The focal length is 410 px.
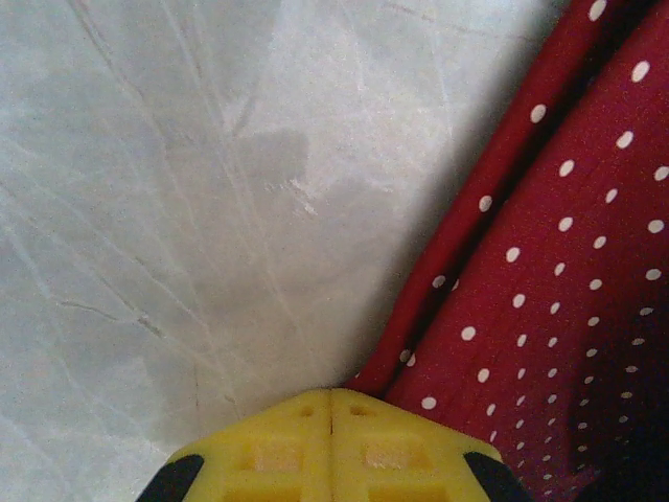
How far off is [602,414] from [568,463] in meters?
0.025

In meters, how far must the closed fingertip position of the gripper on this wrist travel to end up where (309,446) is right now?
0.028

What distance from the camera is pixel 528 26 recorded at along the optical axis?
66mm

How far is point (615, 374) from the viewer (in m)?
0.110

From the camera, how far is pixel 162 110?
5.4 cm

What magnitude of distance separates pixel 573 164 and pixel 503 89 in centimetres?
1.7

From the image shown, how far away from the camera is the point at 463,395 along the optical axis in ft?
0.284

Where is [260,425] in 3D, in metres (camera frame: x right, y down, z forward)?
(-0.012, 0.030, 0.071)

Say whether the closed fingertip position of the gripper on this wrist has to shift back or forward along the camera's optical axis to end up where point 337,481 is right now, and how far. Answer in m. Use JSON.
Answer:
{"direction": "back", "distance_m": 0.037}

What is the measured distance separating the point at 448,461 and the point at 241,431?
0.034 metres

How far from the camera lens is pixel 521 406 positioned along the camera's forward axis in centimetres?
10.2

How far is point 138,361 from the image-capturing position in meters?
0.071

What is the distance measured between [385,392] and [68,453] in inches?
2.40

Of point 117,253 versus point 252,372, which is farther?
point 252,372

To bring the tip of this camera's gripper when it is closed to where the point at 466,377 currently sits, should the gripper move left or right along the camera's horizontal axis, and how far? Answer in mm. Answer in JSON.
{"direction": "right", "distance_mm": 28}

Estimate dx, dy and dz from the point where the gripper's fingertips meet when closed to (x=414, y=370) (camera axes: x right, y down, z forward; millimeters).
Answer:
(16, -12, -14)

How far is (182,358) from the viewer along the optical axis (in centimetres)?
7.4

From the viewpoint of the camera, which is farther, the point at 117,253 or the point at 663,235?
the point at 663,235

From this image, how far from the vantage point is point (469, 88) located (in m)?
0.068

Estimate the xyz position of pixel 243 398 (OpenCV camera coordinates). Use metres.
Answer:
(-0.017, 0.030, 0.083)

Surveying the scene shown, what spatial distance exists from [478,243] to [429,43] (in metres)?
0.034

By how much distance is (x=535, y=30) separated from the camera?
67mm

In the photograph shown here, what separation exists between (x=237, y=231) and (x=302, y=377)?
0.037m

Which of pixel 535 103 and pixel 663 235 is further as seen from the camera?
pixel 663 235

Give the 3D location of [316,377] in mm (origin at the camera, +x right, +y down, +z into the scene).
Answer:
(-3, 27, 87)
